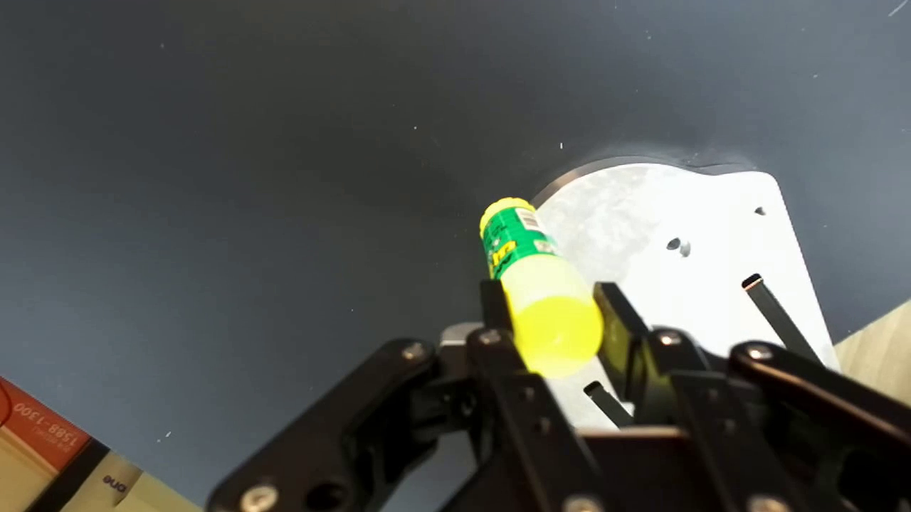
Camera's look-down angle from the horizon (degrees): 68 deg
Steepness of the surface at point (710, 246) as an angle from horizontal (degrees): 2 deg
